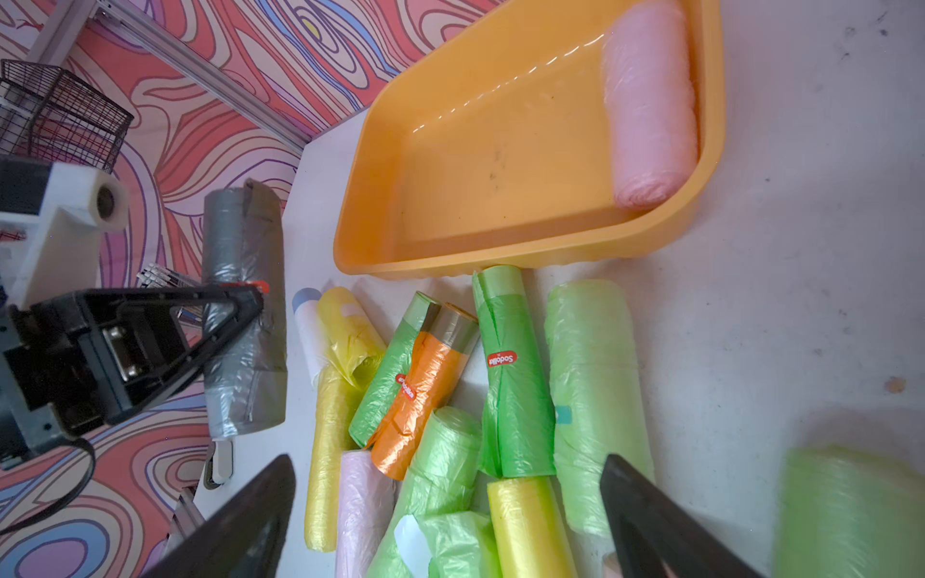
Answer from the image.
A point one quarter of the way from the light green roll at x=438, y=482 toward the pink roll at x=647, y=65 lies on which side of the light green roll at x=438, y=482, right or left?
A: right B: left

A

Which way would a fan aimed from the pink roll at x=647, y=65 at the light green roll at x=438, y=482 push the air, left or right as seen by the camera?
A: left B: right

A

